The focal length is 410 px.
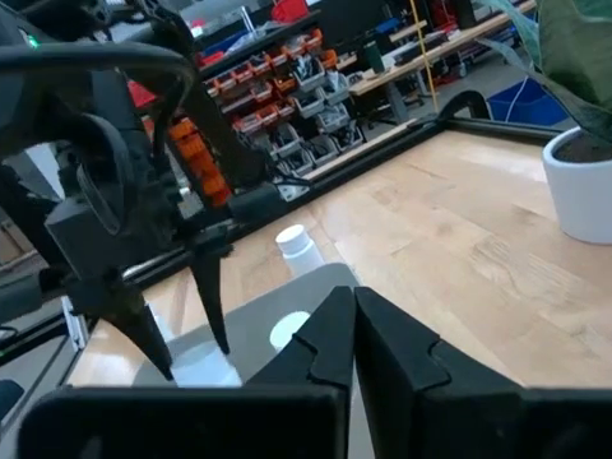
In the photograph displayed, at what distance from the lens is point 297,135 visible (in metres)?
2.582

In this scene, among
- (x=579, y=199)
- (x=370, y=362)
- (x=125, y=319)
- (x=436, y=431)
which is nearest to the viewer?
(x=436, y=431)

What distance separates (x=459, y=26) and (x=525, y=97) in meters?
0.703

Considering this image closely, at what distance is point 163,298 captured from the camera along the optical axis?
0.684m

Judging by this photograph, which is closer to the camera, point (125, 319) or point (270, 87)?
point (125, 319)

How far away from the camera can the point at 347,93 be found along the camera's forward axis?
8.186ft

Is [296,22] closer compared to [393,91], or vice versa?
[296,22]

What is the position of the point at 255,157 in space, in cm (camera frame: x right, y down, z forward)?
(-8.8, -12.6, 72.3)

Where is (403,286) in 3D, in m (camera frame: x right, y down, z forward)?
(0.098, 0.057, 0.414)

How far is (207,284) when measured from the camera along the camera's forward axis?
26.2cm

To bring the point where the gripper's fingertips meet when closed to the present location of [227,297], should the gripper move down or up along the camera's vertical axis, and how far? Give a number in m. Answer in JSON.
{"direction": "down", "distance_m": 0.077}

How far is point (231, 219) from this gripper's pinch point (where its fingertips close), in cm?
16.3

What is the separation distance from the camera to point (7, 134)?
173mm

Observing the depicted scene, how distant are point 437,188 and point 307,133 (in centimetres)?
210.8

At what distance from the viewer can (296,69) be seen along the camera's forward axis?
2.383 m

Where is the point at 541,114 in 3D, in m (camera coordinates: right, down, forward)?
(1.559, -0.765, 2.694)

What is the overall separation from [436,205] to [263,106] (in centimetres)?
214.9

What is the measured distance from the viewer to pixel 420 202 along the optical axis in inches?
22.02

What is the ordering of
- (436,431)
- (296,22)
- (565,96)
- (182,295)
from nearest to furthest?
(436,431) < (565,96) < (182,295) < (296,22)

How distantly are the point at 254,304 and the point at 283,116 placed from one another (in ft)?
7.557

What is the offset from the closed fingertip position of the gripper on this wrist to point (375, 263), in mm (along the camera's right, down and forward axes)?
(69, 20, 368)

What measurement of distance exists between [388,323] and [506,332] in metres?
0.267

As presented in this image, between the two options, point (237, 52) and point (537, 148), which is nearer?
point (537, 148)

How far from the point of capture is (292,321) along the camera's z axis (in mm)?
308

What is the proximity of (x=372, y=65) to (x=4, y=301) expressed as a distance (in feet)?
9.135

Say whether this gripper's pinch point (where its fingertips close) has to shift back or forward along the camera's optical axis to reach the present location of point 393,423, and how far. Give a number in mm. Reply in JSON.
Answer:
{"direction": "back", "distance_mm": 39}

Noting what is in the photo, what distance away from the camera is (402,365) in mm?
64
